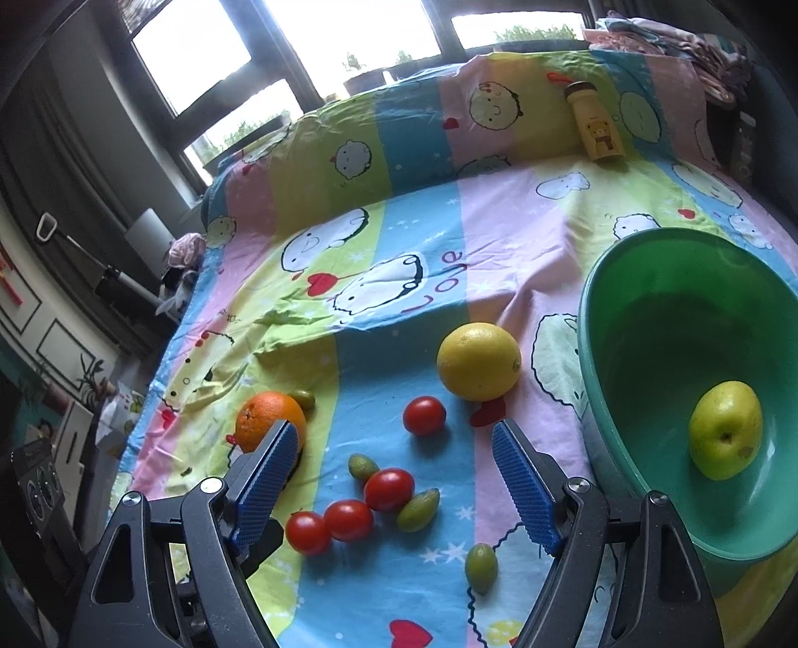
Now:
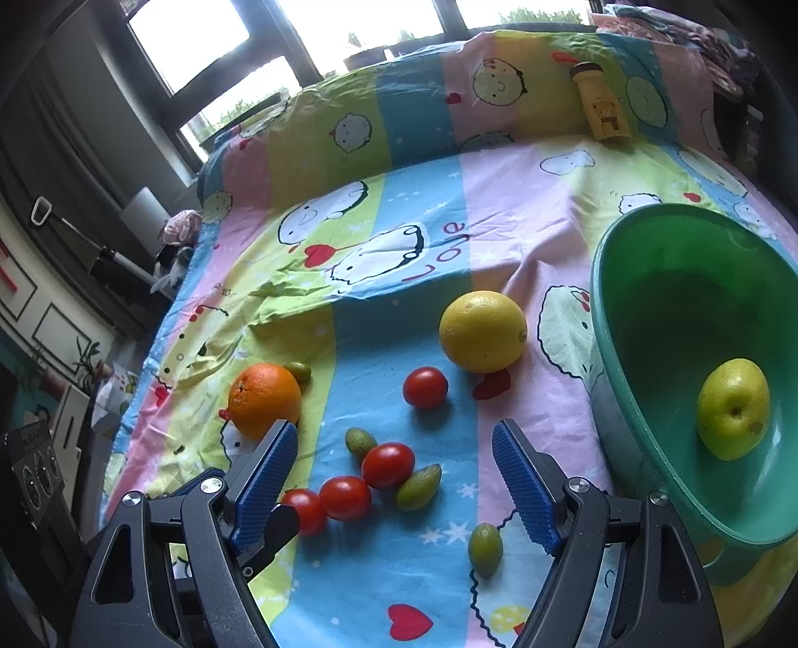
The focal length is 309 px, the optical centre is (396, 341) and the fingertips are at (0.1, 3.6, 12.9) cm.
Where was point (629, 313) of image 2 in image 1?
[621, 338]
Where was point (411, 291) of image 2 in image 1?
[410, 322]
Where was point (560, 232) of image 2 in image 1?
[554, 259]
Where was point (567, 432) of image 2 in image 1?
[558, 457]
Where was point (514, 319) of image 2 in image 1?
[508, 350]
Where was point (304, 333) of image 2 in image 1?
[309, 361]
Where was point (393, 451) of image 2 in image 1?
[394, 476]
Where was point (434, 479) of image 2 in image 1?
[433, 502]
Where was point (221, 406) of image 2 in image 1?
[228, 432]
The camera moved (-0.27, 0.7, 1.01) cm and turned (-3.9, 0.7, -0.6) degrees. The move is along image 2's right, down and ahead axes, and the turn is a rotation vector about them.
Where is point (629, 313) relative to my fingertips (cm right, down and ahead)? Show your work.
In image 1: (621, 338)
Lens distortion: too large to triangulate
Estimated depth ≈ 16.4 cm
Right of the camera ≈ 15.7 cm
Down from the camera ≈ -1.9 cm
From the fingertips = (right, down, depth) − fingertips = (15.7, -1.9, 16.4) − (0.1, 3.6, 12.9) = (15.6, -5.5, 3.5) cm
Between the fingers? no
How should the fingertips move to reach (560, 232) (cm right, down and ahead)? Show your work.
In image 1: (554, 259)
Lens distortion: too large to triangulate
Estimated depth ≈ 21.6 cm
Right of the camera ≈ 13.4 cm
Down from the camera ≈ -9.0 cm
From the fingertips = (right, down, depth) − fingertips = (13.4, -9.0, 21.6) − (0.1, 3.6, 12.9) = (13.3, -12.6, 8.7) cm
Between the fingers? no
